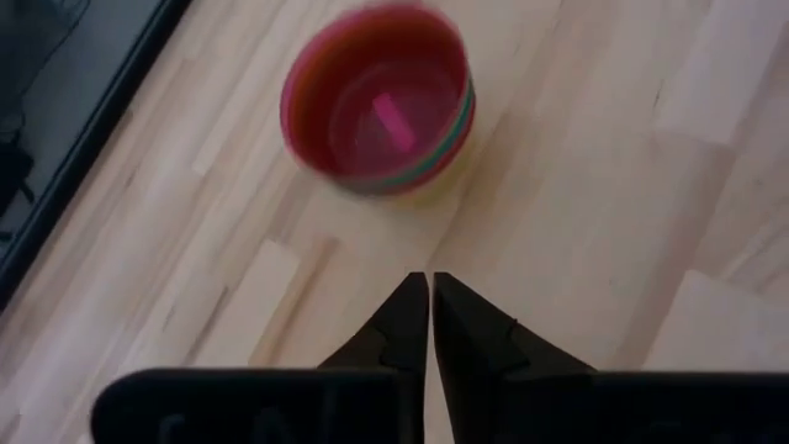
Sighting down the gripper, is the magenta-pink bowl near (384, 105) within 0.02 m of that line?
No
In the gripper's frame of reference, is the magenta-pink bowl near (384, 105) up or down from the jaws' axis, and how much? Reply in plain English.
Go 0.039 m up.
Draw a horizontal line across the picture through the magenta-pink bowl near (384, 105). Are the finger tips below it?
Yes.
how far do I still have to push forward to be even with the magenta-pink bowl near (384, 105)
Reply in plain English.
The magenta-pink bowl near (384, 105) is 0.196 m ahead.
